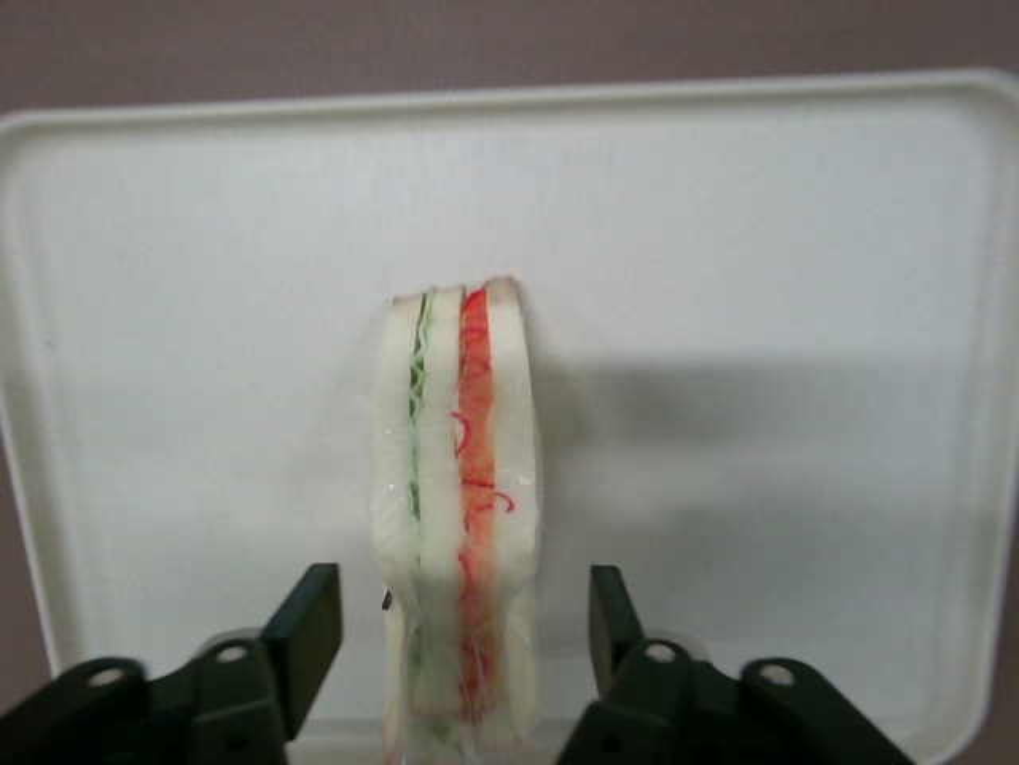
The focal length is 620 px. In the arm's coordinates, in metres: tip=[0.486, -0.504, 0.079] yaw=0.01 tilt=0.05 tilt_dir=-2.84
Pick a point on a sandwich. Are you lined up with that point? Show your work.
Sandwich: pixel (464, 510)
Where the gripper would land: (468, 588)
Gap right in the picture: about -0.002 m
Gap up in the picture: about 0.021 m
Picture right, in the arm's axes = (cos(yaw), sin(yaw)) = (cos(0.01), sin(0.01)) = (1.000, 0.010)
Picture up, in the arm's axes = (-sin(yaw), cos(yaw)) = (-0.010, 1.000)
Move = gap right * picture right + gap up * picture up = -0.002 * (1.000, 0.010) + 0.021 * (-0.010, 1.000) = (-0.002, 0.021) m
Goal = tip + move = (0.486, -0.504) + (-0.002, 0.021) = (0.484, -0.483) m
Distance to move = sqrt((-0.002)^2 + 0.021^2) = 0.021 m
Lined up (within 0.02 m)? 0.021 >= 0.02, so no
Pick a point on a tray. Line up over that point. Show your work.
Tray: pixel (765, 319)
Where the gripper would land: (468, 588)
Gap right in the picture: about 0.101 m
Gap up in the picture: about 0.066 m
Picture right, in the arm's axes = (cos(yaw), sin(yaw)) = (cos(0.01), sin(0.01)) = (1.000, 0.010)
Picture up, in the arm's axes = (-sin(yaw), cos(yaw)) = (-0.010, 1.000)
Move = gap right * picture right + gap up * picture up = 0.101 * (1.000, 0.010) + 0.066 * (-0.010, 1.000) = (0.100, 0.067) m
Goal = tip + move = (0.486, -0.504) + (0.100, 0.067) = (0.586, -0.437) m
Distance to move = sqrt(0.100^2 + 0.067^2) = 0.120 m
Lined up to begin with (within 0.02 m)? 0.120 >= 0.02, so no
